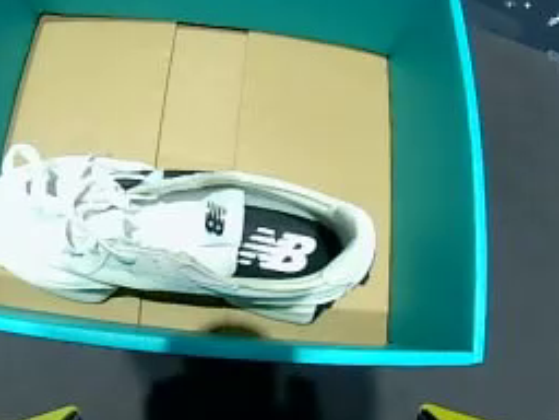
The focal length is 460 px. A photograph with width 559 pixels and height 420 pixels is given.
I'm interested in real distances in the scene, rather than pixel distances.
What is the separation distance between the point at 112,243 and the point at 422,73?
0.280m

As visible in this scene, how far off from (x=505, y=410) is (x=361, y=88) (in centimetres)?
35.1

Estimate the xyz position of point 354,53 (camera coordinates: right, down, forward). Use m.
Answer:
(0.076, -0.157, 0.443)

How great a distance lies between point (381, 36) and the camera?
1.364 feet

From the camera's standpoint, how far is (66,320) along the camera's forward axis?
26.7 cm

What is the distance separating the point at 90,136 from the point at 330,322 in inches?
10.25

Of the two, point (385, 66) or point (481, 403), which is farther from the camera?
point (385, 66)

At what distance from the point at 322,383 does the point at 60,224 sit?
0.245 metres

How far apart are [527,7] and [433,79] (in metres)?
0.340

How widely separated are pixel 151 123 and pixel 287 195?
0.507 feet

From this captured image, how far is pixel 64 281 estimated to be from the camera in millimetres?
290

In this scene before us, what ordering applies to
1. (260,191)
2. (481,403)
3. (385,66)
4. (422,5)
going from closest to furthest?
(260,191) → (422,5) → (481,403) → (385,66)

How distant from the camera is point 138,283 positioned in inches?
11.03

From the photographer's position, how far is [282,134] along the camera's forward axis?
40.9 centimetres

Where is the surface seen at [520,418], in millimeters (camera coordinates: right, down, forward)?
(254, 208, 397)

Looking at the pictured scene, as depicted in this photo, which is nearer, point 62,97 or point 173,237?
point 173,237

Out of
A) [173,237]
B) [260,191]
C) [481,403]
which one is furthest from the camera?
[481,403]

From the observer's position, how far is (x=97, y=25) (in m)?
0.401

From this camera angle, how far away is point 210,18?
40.7 centimetres

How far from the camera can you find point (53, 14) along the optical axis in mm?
395

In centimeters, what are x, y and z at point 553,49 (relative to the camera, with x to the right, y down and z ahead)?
(37.2, -22.4, 52.4)

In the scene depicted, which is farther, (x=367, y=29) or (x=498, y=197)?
(x=498, y=197)

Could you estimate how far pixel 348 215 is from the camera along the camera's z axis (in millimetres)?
284
